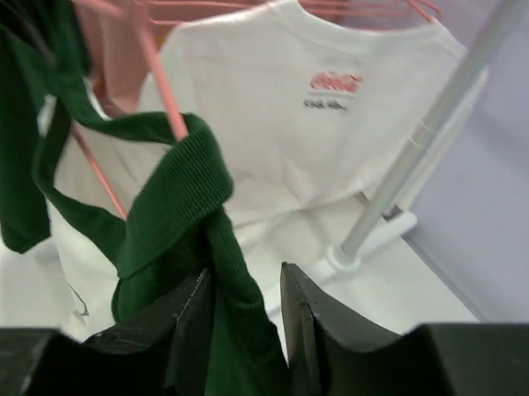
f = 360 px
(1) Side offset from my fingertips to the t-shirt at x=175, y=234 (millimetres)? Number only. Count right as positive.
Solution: -25
